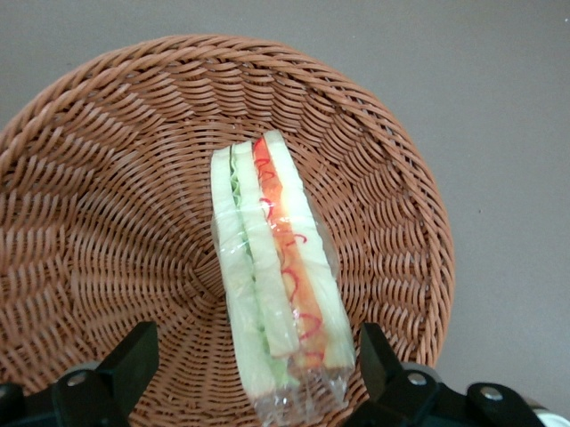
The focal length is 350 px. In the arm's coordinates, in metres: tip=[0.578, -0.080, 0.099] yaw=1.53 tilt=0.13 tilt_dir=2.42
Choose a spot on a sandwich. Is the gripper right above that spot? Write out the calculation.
Sandwich: pixel (272, 285)
Where the gripper would land: (261, 328)
Offset right in the picture ≈ 0.005 m
Offset up in the picture ≈ 0.025 m
Picture right, in the arm's axes = (cos(yaw), sin(yaw)) = (cos(1.53), sin(1.53)) = (0.041, 0.999)
Picture up, in the arm's axes = (-sin(yaw), cos(yaw)) = (-0.999, 0.041)
Move = offset right × picture right + offset up × picture up = 0.005 × (0.041, 0.999) + 0.025 × (-0.999, 0.041) = (-0.025, 0.006) m
Goal = tip + move = (0.578, -0.080) + (-0.025, 0.006) = (0.553, -0.074) m
Distance to move = √((-0.025)² + 0.006²) = 0.026 m
Lined up (within 0.02 m)? 0.026 ≥ 0.02, so no
